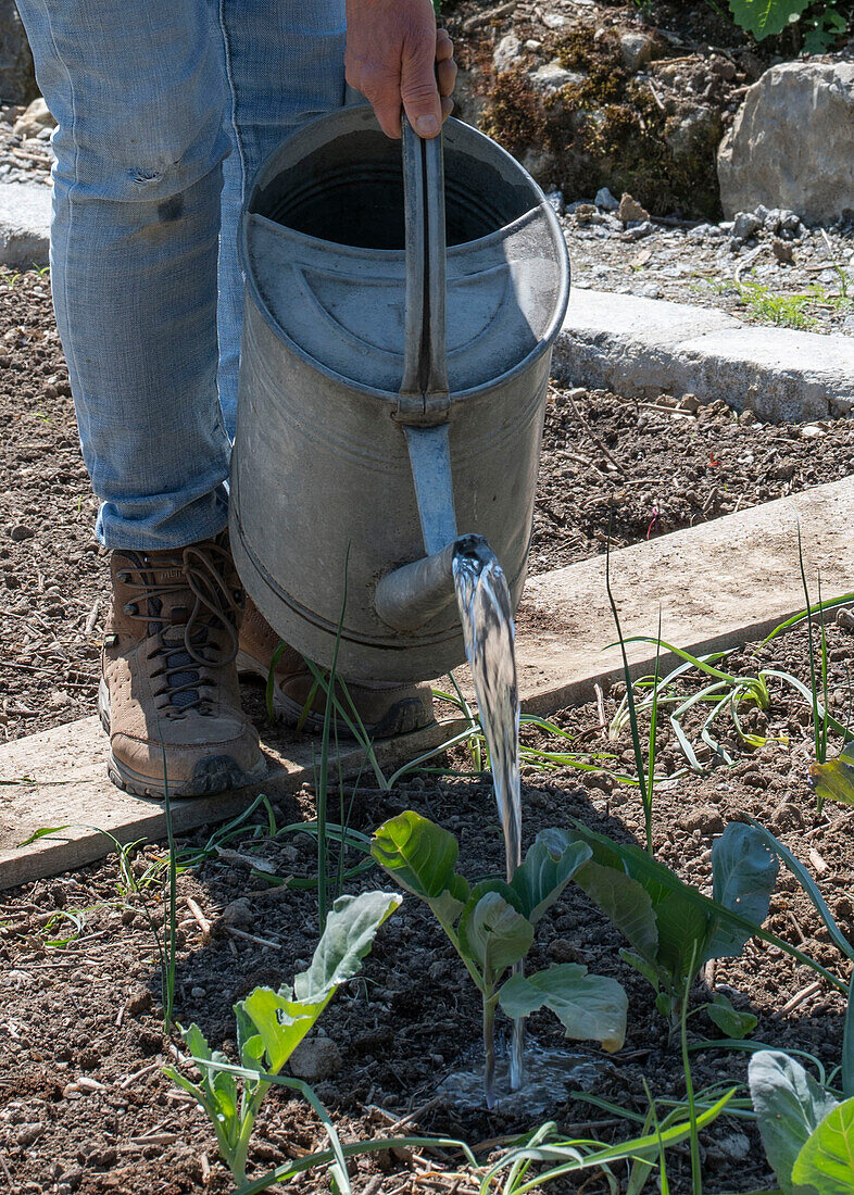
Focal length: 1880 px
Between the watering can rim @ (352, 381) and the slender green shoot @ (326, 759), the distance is 0.8 feet.
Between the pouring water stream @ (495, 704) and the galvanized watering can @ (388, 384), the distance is 0.9 feet.
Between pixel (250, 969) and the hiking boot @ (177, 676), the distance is 1.1 feet.
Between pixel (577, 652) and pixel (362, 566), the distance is 1.2 feet.
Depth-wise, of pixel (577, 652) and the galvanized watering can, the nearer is the galvanized watering can.
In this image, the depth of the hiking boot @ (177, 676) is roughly 5.1 feet.
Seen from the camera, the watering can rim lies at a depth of 4.1 feet.
